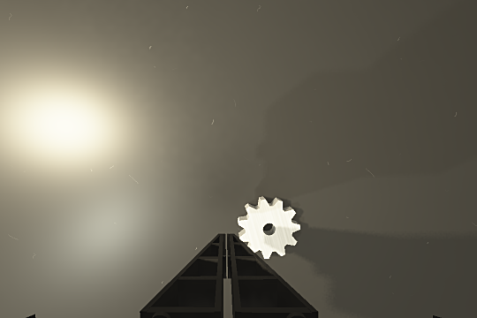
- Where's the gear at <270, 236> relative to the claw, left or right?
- Hmm, right.
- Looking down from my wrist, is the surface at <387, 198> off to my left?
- No.
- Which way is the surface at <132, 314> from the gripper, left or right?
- Easy: left.
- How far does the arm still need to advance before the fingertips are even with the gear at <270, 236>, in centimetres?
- Around 3.3cm forward.
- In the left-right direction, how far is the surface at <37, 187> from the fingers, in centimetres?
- Roughly 14.7cm left for the surface at <37, 187>.
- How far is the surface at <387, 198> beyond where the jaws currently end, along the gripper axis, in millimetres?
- About 44mm along the axis.
